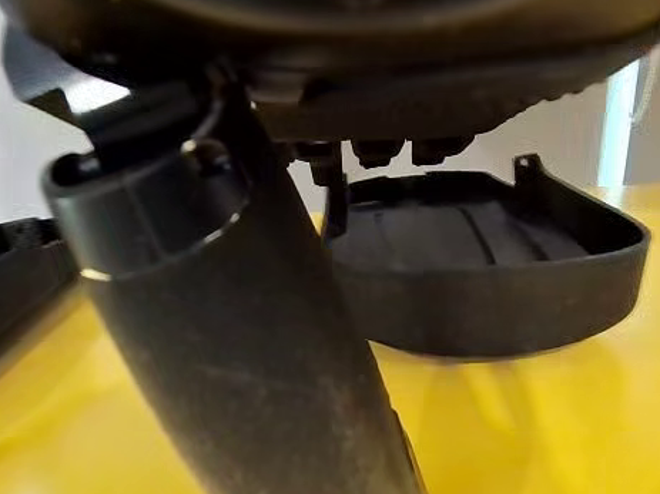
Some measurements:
In the depth comparison of the spot at x=297, y=127 and the spot at x=277, y=306, the closer one is the spot at x=277, y=306.
The z-distance from the camera to the spot at x=448, y=389 is 143 mm.
The nearer to the camera, of the spot at x=582, y=336 and the spot at x=442, y=27, is the spot at x=442, y=27.
The spot at x=74, y=407 sits 156 mm from the camera.
As the crow flies, the spot at x=277, y=306 to the spot at x=582, y=336 is 132 mm.
